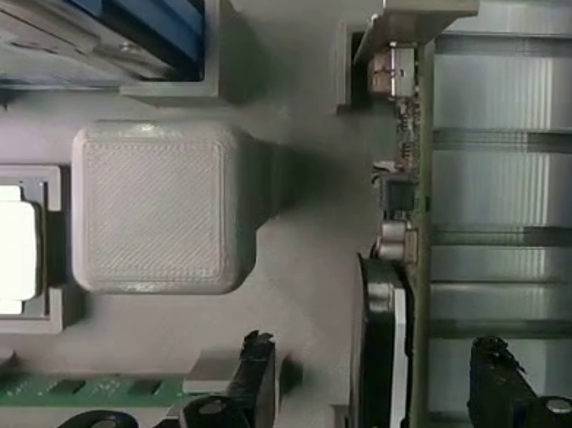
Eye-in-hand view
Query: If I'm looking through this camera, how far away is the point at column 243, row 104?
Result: 232 mm.
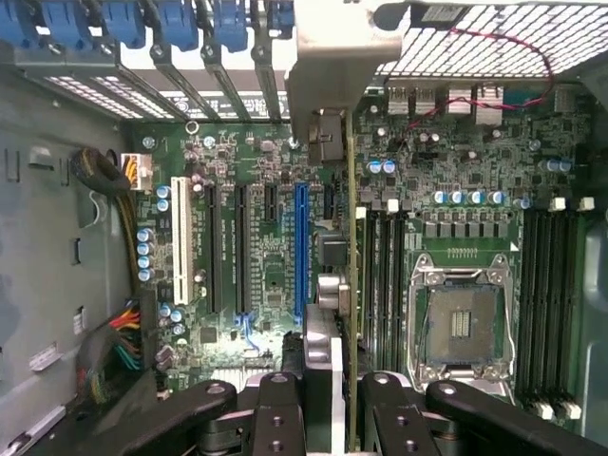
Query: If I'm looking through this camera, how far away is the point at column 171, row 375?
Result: 270 mm.
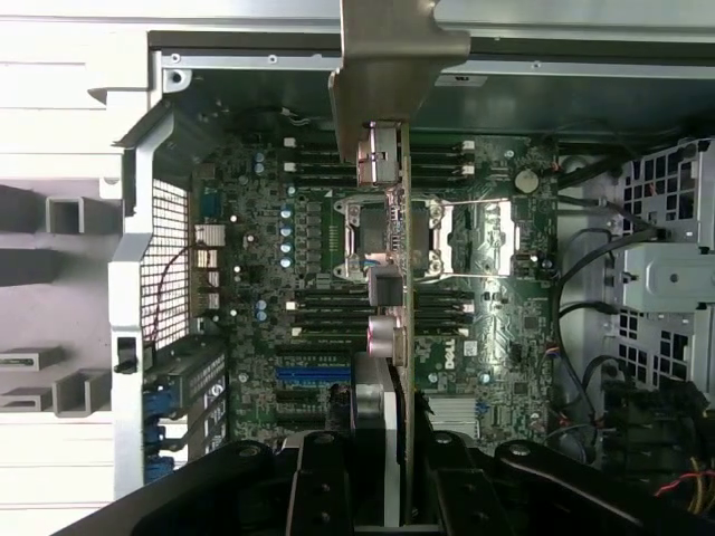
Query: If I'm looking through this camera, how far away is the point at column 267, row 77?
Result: 239 mm.
